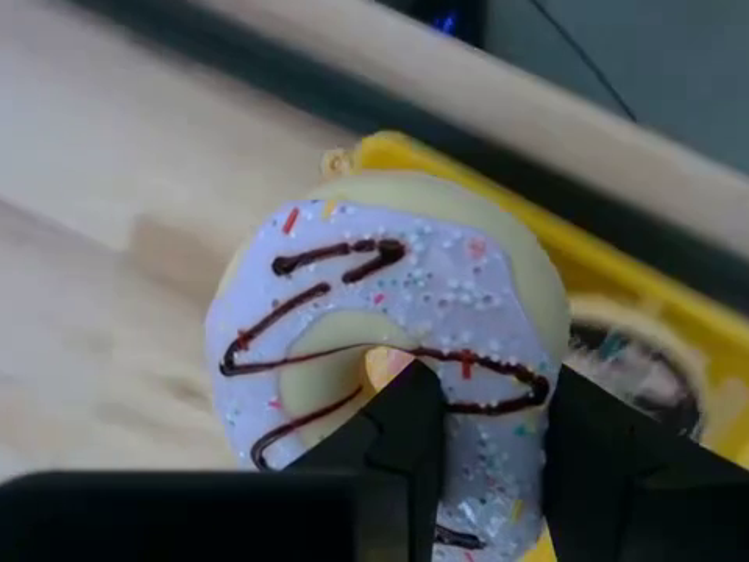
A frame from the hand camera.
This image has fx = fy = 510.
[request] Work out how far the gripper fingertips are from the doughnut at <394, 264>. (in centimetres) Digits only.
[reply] 4
